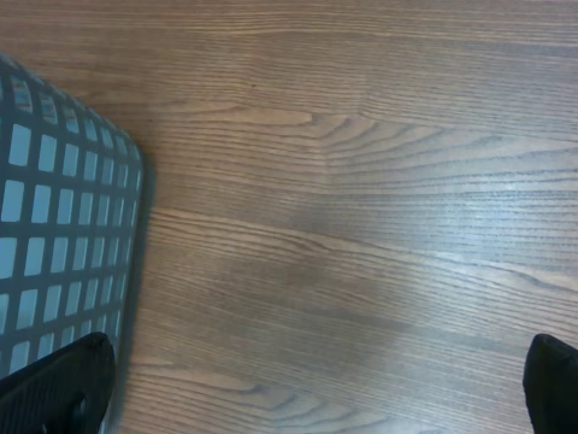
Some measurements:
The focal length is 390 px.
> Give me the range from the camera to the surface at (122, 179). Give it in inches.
14 in
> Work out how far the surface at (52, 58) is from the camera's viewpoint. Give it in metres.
0.49 m
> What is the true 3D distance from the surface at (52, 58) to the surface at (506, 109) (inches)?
21 in
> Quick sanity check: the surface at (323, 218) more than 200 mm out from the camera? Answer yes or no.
Yes
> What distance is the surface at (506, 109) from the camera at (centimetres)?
36 cm
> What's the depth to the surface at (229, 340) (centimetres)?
41 cm
